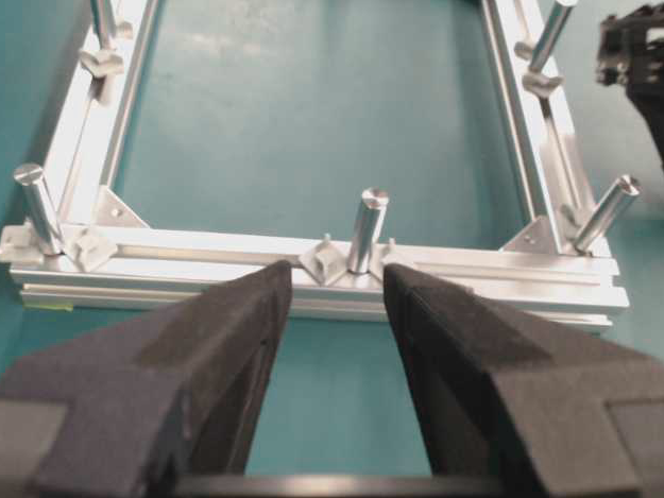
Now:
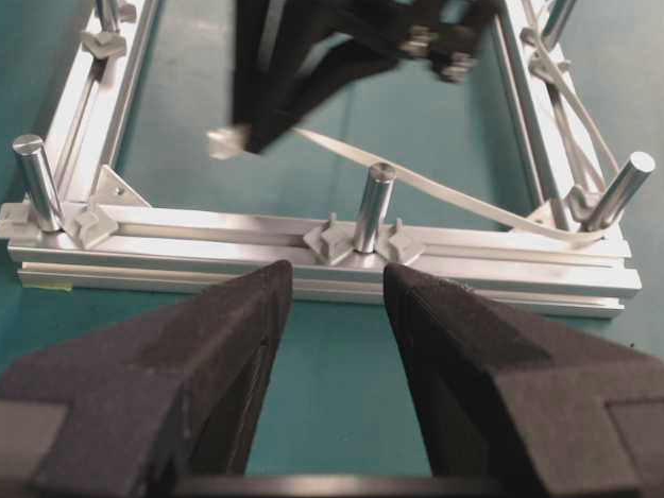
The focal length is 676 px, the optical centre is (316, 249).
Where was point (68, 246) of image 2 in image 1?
[69, 269]
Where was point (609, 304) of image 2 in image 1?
[597, 320]
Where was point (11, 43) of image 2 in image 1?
[10, 59]
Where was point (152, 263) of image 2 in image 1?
[151, 284]
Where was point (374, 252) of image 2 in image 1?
[368, 272]
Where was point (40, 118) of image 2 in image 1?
[41, 134]
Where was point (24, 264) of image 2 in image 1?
[26, 286]
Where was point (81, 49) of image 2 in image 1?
[79, 67]
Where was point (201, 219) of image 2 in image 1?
[199, 240]
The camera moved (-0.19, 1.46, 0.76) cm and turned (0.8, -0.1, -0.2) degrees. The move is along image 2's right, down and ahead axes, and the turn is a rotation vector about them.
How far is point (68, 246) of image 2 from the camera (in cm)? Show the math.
Match in image 1: (69, 269)
Lens distortion: small
Without the rotation = (69, 269) rotated by (-0.8, 0.1, 0.2) degrees = (70, 278)
Parallax in y = 278 - 246 = 32 px
Pixels from centre = 278 - 249 = 29 px
Depth = (focal length * move down - pixels from centre * move ahead) / parallax = (676 * 1.46 - 29 * 0.76) / 32 = (986.96 - 22.04) / 32 = 964.92 / 32 = 30.2 cm
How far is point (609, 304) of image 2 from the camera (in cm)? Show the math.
Match in image 1: (597, 320)
Lens distortion: small
Without the rotation = (597, 320) rotated by (-0.8, 0.1, 0.2) degrees = (599, 331)
Parallax in y = 331 - 304 = 27 px
Pixels from centre = 331 - 249 = 82 px
Depth = (focal length * move down - pixels from centre * move ahead) / parallax = (676 * 1.46 - 82 * 0.76) / 27 = (986.96 - 62.32) / 27 = 924.64 / 27 = 34.2 cm
